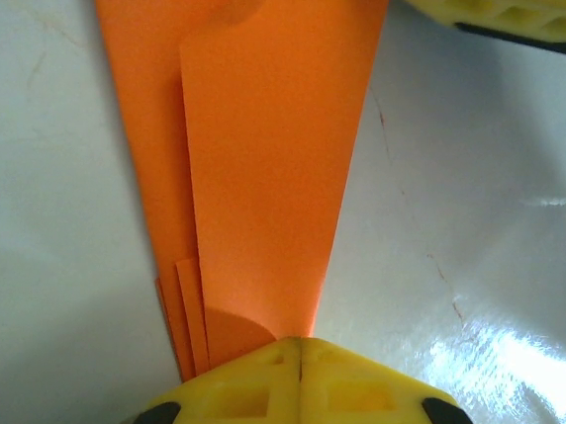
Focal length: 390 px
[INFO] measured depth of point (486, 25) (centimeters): 9.3
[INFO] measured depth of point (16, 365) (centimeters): 6.4
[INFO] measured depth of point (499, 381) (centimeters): 15.7
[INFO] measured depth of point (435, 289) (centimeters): 13.0
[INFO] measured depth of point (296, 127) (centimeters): 8.8
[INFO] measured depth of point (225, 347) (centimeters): 8.0
